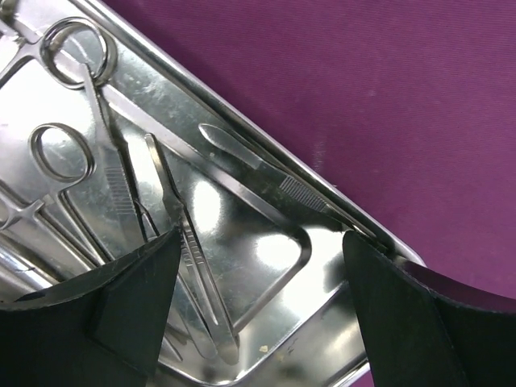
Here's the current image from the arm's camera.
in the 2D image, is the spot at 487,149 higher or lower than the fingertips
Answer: higher
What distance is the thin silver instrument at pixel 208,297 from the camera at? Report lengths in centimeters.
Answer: 16.6cm
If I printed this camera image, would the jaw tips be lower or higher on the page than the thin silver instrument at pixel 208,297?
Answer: higher
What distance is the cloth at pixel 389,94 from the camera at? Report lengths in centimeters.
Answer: 13.5cm
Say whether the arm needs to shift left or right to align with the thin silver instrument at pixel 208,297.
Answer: left
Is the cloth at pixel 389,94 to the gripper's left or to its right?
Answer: right
